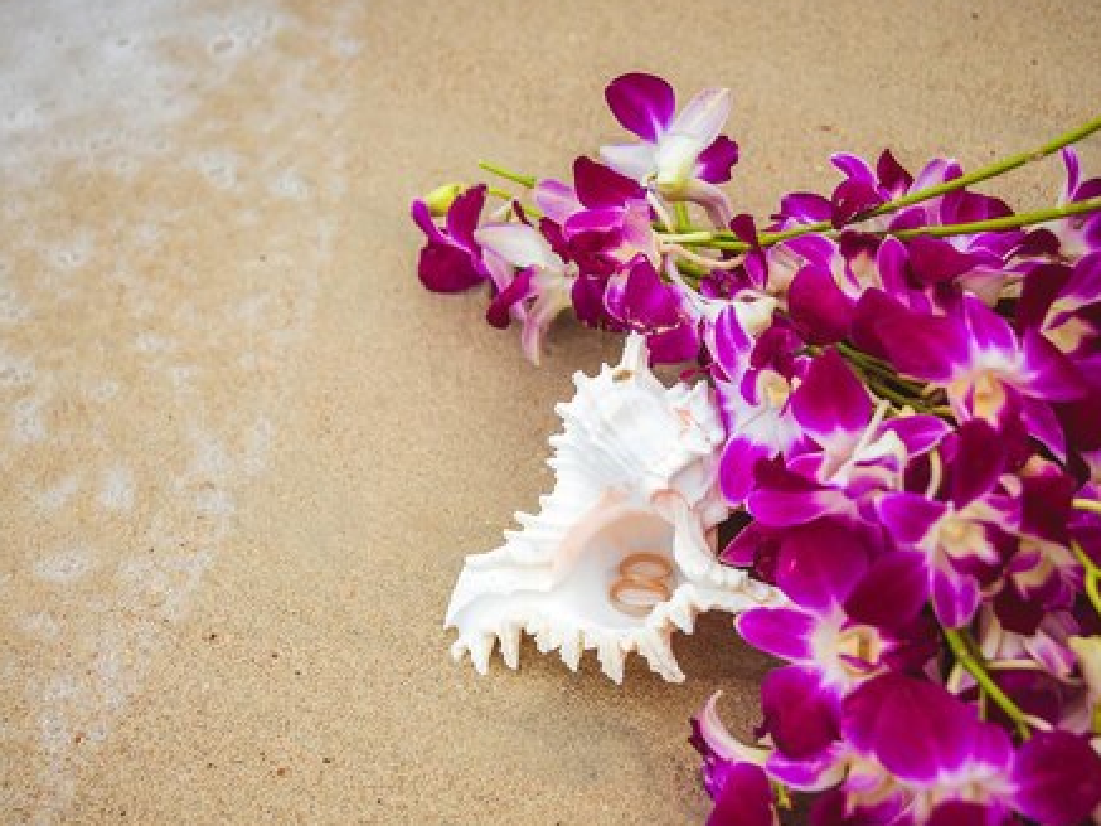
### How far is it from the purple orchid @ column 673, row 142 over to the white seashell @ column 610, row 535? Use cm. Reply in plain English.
About 14.6cm.

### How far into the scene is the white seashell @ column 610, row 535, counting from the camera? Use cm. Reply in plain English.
Maybe 57.5cm.

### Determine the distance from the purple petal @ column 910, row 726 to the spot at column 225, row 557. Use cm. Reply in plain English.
Around 31.3cm, point to point.

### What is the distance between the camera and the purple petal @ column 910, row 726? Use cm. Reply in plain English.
It's about 46.6cm away.

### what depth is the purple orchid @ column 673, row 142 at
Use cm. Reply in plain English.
That's 56.8cm.

